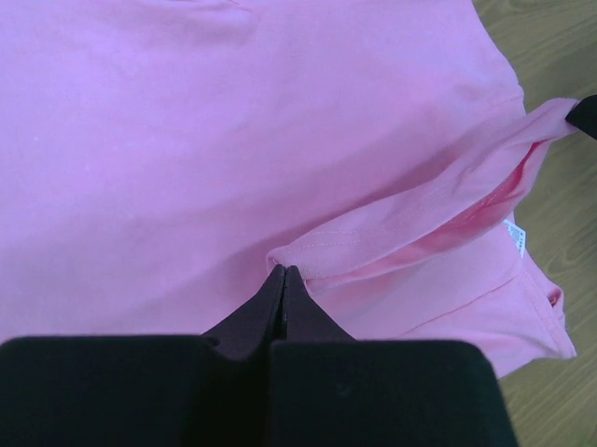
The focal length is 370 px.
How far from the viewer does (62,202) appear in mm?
194

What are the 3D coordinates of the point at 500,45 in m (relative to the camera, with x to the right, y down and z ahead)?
(0.154, -0.142, 0.279)

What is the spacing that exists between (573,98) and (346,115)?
213mm

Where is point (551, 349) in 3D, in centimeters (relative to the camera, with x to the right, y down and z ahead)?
(21.3, 10.3, 30.7)

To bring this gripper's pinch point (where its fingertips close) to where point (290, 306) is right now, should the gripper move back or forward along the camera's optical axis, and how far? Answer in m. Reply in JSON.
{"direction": "back", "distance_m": 0.051}

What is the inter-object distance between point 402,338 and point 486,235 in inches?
4.11

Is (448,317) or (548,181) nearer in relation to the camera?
(448,317)

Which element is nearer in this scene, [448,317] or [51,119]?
[51,119]

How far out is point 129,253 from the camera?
20.5 cm

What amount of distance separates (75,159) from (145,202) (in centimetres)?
4.2

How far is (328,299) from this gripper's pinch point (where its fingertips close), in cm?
9.8

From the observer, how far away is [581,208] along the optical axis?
1.037 feet

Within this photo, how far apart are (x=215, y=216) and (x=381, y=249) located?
0.324ft

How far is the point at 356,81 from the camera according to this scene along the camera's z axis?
24.3 cm

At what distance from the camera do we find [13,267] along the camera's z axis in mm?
188

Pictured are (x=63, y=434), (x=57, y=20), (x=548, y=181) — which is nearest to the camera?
(x=63, y=434)

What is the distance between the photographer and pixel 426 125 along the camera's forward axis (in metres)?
0.262

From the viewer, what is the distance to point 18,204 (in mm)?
187

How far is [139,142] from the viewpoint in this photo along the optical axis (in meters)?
0.204

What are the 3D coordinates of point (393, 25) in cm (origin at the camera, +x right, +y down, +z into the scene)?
(6.4, -14.0, 25.0)

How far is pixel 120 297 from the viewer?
20.4cm

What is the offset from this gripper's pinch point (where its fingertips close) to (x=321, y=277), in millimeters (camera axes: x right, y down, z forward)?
(17, 7, 39)

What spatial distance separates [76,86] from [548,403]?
0.428 m

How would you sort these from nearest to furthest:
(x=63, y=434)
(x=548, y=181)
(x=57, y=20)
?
(x=63, y=434), (x=57, y=20), (x=548, y=181)

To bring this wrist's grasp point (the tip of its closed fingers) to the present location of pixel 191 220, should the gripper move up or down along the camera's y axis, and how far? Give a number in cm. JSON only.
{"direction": "up", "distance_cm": 2.3}

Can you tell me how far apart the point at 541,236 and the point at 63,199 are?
0.347 meters

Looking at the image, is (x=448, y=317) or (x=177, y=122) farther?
(x=448, y=317)
